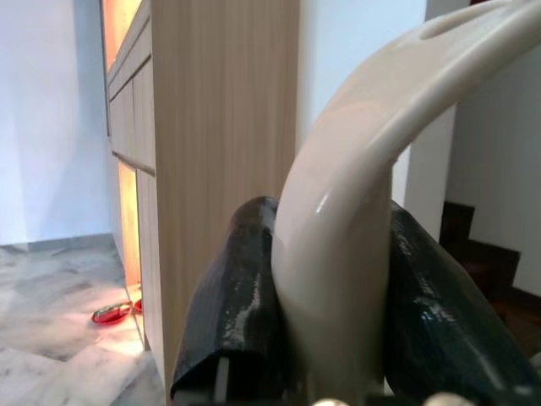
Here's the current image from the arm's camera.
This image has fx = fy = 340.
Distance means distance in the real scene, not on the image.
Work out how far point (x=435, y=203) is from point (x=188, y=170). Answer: 61.9 centimeters
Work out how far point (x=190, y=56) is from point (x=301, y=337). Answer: 92.5 centimeters
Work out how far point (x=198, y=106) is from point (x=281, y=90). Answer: 26.3 centimeters
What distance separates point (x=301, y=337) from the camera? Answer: 6.2 centimeters
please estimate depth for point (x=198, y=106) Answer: 90.2 centimeters
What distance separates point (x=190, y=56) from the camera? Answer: 87.3 centimeters
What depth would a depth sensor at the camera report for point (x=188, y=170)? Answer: 90.9 centimeters
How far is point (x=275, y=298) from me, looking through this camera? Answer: 6.2 centimeters
